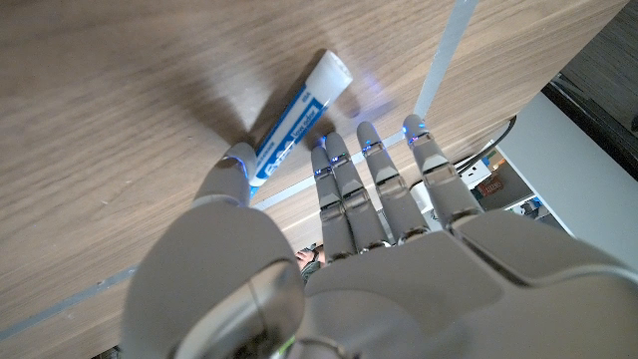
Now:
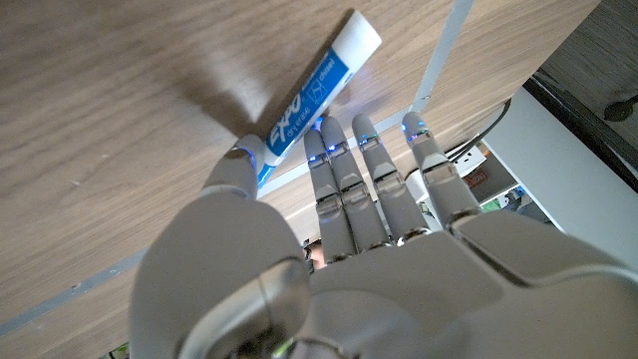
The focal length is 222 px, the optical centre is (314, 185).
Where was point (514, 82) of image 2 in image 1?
[518, 101]
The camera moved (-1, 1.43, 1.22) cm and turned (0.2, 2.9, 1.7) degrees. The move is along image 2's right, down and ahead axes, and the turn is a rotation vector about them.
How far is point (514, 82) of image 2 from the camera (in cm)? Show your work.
Match in image 1: (518, 101)
Lens distortion: small, but non-square pixels can throw off triangulation
Depth by eye ≈ 27.5 cm
